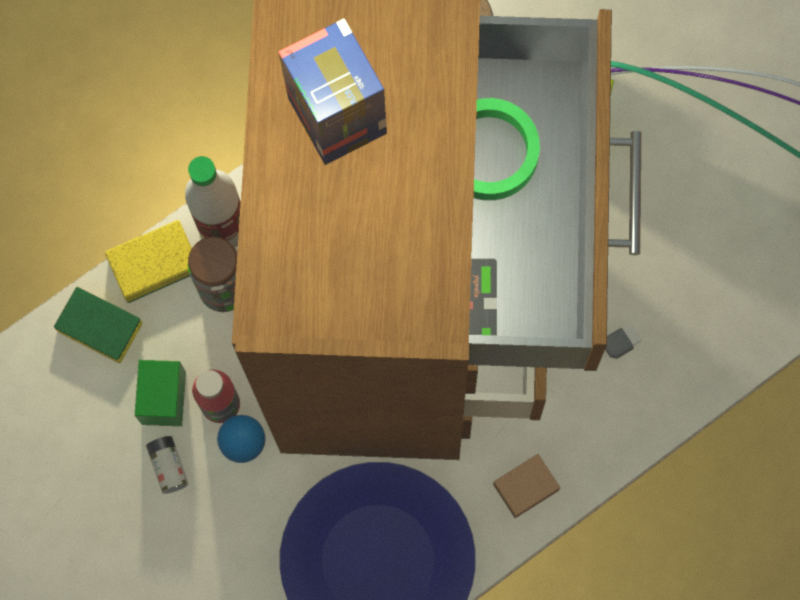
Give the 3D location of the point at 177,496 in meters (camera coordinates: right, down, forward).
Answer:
(-0.263, 0.232, 2.285)

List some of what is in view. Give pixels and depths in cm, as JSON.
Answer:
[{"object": "sponge", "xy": [151, 261], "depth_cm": 232.6}, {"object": "block", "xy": [160, 393], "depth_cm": 225.3}]

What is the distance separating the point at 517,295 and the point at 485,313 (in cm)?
3.7

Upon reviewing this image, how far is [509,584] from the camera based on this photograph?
2.977 metres

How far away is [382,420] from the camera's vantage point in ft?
6.761

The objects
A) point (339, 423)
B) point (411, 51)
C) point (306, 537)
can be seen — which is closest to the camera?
point (411, 51)

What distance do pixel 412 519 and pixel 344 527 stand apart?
3.16 inches

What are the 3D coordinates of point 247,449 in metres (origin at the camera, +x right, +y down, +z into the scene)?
(-0.177, 0.174, 2.247)

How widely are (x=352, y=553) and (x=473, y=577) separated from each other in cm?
14.5

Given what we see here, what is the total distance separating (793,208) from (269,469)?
711 mm

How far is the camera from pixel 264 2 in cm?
184.1

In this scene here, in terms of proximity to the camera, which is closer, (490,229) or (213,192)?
(490,229)

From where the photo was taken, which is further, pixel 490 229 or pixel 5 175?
pixel 5 175

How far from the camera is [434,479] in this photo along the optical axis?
2.265m

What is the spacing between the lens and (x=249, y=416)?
2.271 m

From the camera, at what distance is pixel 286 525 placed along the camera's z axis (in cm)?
225.4

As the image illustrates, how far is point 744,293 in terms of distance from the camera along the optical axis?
2335mm

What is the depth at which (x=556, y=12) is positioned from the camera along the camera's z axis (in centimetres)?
242.8
